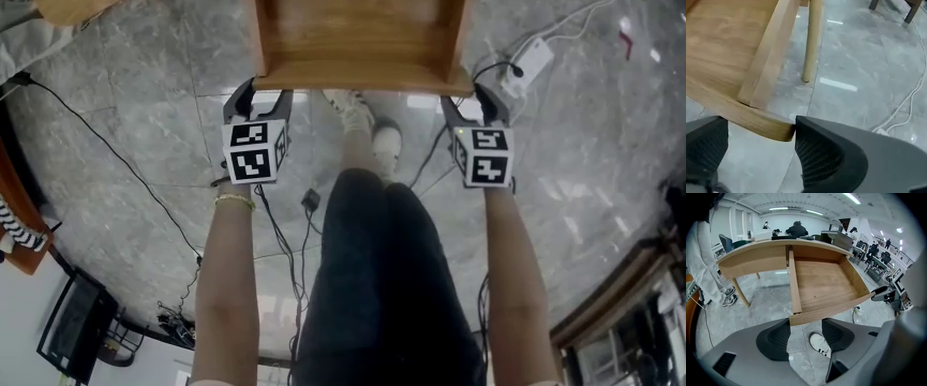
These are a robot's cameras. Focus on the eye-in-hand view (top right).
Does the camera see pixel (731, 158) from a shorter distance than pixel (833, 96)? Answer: Yes.
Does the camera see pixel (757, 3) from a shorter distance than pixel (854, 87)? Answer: Yes.
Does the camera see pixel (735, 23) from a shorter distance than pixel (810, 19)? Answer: Yes.
